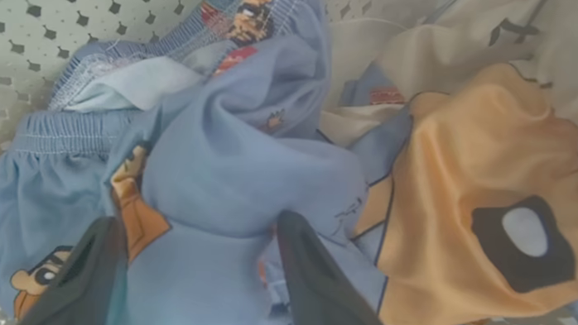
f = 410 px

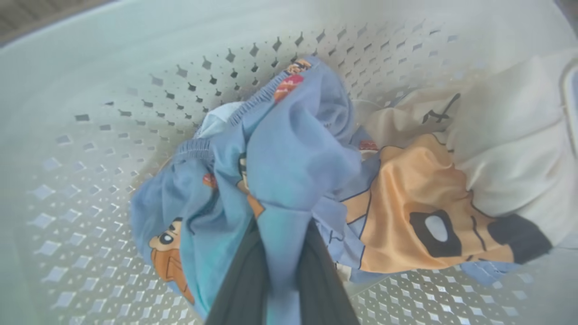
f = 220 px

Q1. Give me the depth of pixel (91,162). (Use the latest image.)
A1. Around 10.3 cm.

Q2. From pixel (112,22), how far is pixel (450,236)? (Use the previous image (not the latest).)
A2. Around 12.9 cm, point to point.

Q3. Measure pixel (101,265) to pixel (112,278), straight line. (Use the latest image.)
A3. Roughly 1.1 cm in a straight line.

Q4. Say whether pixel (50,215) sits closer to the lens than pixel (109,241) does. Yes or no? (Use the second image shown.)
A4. Yes.

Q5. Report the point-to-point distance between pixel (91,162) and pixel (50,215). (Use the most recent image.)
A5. Straight line: 2.8 cm.

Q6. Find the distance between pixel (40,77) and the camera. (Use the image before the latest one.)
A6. About 12.2 cm.

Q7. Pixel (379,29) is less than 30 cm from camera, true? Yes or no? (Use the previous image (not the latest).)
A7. Yes.

